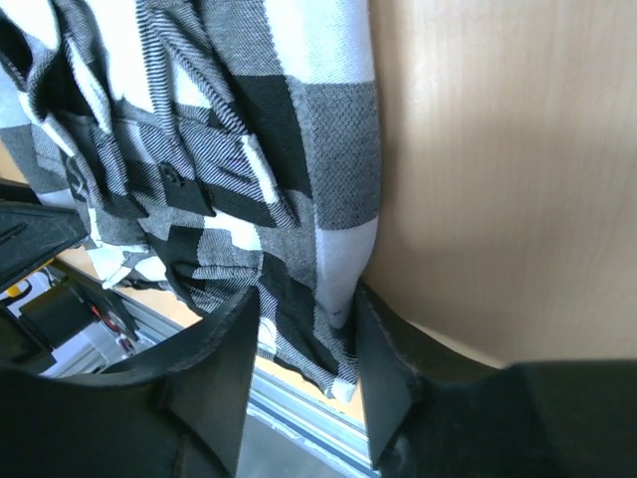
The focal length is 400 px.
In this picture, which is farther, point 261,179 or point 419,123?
point 261,179

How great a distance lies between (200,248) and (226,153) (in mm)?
60

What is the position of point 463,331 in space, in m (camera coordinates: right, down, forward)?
(0.047, 0.029, 0.128)

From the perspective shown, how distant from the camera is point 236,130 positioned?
4.48 inches

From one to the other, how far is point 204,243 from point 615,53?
144mm

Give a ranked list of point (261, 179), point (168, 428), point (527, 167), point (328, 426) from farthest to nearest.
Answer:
1. point (328, 426)
2. point (261, 179)
3. point (527, 167)
4. point (168, 428)

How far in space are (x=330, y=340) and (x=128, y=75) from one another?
0.380 ft

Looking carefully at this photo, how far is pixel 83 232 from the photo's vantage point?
0.237 meters

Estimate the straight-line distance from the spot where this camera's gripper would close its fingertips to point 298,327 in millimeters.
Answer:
20

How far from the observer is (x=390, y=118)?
9.9 centimetres

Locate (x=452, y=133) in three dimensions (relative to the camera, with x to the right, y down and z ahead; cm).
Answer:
(3.1, -2.5, 9.3)

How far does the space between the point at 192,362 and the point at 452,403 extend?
0.050 meters

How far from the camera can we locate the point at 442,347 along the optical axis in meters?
0.085

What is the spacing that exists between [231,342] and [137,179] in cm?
9.7

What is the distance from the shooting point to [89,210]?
195 millimetres

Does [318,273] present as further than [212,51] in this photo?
Yes

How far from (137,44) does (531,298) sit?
13.5 cm

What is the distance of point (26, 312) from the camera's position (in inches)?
16.49

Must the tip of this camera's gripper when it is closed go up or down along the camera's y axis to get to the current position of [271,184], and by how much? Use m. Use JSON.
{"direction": "up", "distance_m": 0.037}

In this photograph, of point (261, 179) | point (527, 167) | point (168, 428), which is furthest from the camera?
point (261, 179)

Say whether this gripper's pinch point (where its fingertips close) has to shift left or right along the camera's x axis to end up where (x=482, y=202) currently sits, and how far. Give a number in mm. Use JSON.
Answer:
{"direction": "right", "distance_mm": 46}

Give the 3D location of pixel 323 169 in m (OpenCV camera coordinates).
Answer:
(0.001, -0.019, 0.104)

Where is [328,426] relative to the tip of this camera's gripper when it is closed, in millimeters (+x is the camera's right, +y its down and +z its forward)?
(11, 97, 98)

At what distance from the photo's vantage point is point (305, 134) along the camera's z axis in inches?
4.05

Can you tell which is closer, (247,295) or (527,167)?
(527,167)

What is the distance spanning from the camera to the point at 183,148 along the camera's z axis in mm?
132

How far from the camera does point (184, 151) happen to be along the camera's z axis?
13.3 centimetres
